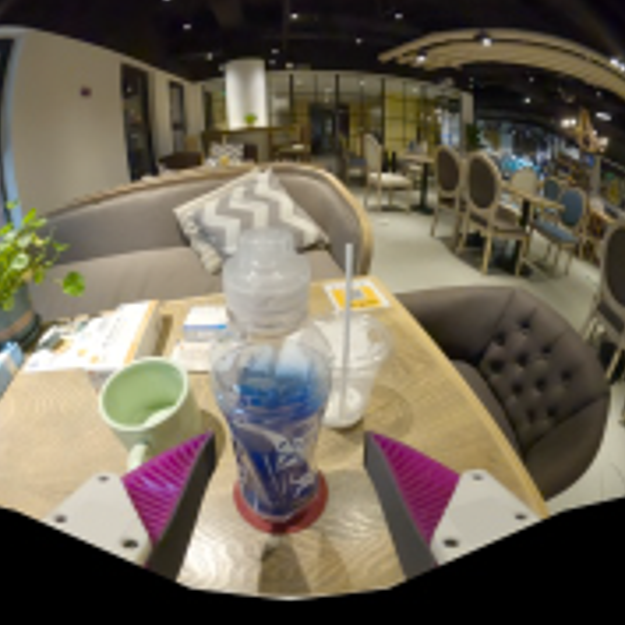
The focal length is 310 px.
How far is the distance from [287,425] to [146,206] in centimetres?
145.8

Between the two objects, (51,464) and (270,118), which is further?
(270,118)

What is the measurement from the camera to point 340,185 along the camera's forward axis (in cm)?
120.8

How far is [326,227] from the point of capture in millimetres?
1258

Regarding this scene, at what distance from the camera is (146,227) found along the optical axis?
50.66 inches

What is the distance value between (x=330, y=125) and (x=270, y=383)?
21.299 feet

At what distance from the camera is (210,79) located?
4367mm

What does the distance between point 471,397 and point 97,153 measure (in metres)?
3.179

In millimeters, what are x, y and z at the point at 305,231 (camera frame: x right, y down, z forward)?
(-25, -322, 1195)

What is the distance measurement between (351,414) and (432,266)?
7.727ft

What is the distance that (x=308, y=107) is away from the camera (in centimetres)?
513.0

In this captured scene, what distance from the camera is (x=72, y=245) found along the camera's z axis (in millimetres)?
1207

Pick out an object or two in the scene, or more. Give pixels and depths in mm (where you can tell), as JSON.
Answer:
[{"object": "potted plant", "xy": [1, 270]}, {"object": "clear glass", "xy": [351, 358]}, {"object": "dark tufted chair", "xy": [531, 368], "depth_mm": 606}, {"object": "red coaster", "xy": [305, 517], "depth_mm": 238}, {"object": "clear plastic water bottle", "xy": [270, 368]}, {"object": "small green bowl", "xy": [143, 397], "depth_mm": 304}]

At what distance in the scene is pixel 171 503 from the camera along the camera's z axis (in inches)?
3.17

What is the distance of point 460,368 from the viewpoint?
2.560 ft

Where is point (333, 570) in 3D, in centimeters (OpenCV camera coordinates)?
(2.3, 21.9, 19.2)

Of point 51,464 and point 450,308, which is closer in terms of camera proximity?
point 51,464

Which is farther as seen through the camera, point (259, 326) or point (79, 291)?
point (79, 291)
